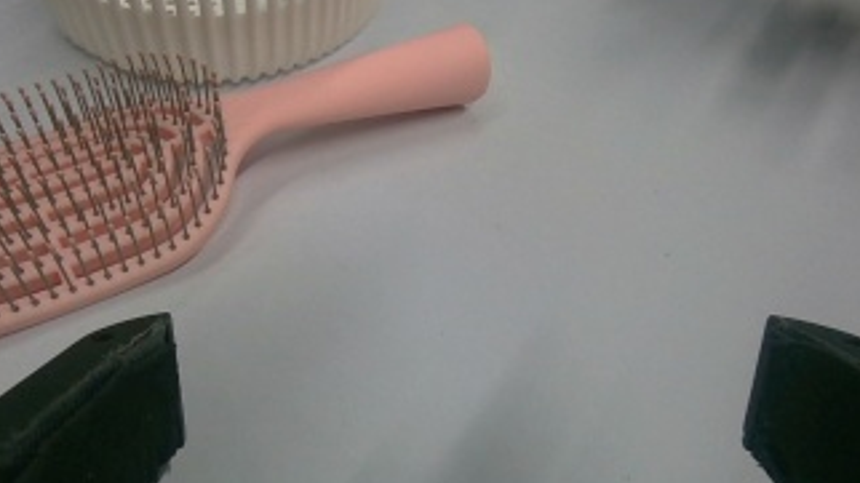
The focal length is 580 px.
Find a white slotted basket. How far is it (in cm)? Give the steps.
Position in the image: (252, 25)
Edges: (62, 29), (356, 29)
Span in pixels = 356 - 62 = 294 px
Physical span: about 11.4 cm
Distance from the camera = focal length * physical span / span in pixels = 580 * 11.4 / 294 = 22.5 cm
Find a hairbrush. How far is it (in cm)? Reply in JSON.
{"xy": [36, 196], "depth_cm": 17.4}
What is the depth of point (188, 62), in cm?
21.6
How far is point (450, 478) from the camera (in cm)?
15.6
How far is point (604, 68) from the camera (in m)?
0.285
